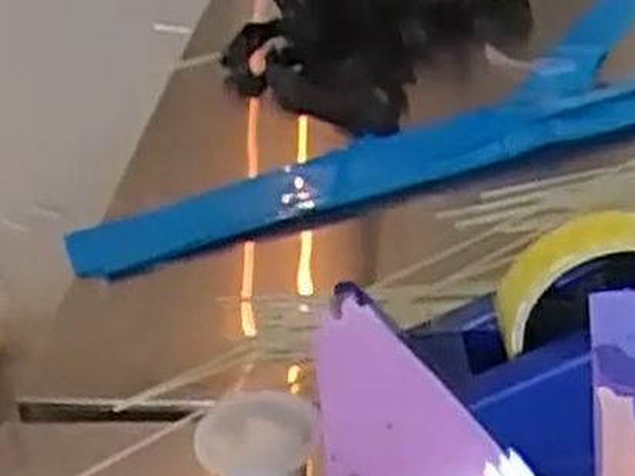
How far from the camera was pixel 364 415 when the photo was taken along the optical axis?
45.6 centimetres

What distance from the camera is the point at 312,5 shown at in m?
0.928

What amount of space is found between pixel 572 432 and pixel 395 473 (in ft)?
0.241

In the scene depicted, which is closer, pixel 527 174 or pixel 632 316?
pixel 632 316

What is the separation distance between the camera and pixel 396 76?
0.822 m

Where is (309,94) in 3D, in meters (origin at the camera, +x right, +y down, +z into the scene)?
(-0.006, -0.101, 0.832)

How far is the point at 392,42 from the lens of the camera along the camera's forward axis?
91.8 cm

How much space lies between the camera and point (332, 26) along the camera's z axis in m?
0.936

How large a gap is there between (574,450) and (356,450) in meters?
0.089

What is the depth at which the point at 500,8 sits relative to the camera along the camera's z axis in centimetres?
89.2

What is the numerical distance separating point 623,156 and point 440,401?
0.321 m

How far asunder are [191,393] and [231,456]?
0.270 feet

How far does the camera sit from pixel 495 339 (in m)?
0.489

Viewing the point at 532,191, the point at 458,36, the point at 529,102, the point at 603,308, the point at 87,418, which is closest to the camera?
the point at 603,308

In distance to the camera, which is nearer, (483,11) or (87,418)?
(87,418)

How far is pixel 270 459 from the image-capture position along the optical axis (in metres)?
0.510

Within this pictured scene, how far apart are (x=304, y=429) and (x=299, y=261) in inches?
6.69

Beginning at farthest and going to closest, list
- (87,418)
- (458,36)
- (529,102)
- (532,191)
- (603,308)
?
1. (458,36)
2. (529,102)
3. (532,191)
4. (87,418)
5. (603,308)

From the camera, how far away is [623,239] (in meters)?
0.450

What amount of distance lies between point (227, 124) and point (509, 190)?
12.37 inches

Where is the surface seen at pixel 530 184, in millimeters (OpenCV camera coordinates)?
(128, -32, 703)

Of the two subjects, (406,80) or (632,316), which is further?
(406,80)

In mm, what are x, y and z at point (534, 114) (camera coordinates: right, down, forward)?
(146, -83, 789)
